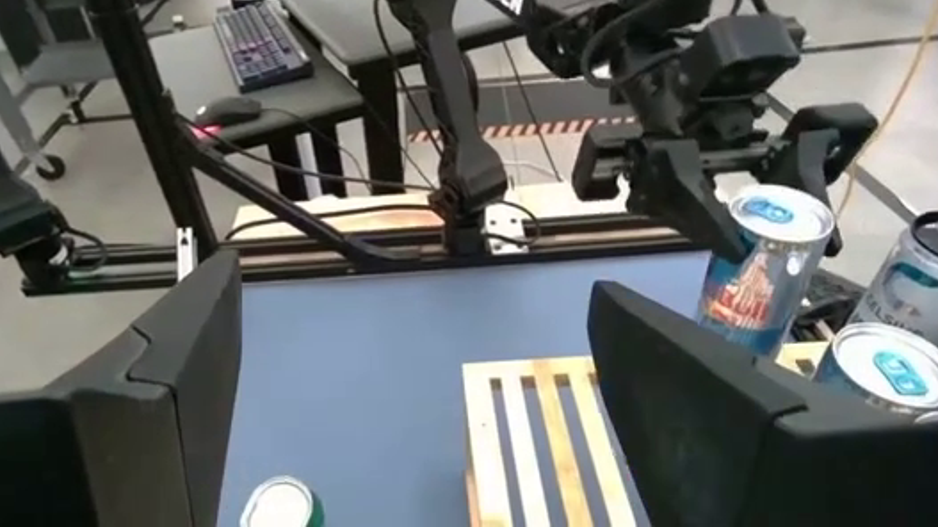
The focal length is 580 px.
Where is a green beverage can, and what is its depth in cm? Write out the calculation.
Location: (280, 502)
Endpoints: (248, 501), (319, 501)
Size in the image = 319 − 248 = 71 px
True size ≈ 5.4 cm
Depth = focal length × true size / size in the image = 580 × 5.4 / 71 = 44.1 cm
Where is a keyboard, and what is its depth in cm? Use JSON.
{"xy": [267, 57], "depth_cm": 119.0}
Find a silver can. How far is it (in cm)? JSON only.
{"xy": [908, 298], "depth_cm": 33.4}
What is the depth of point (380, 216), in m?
0.876
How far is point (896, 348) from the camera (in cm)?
29.2
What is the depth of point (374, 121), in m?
1.155
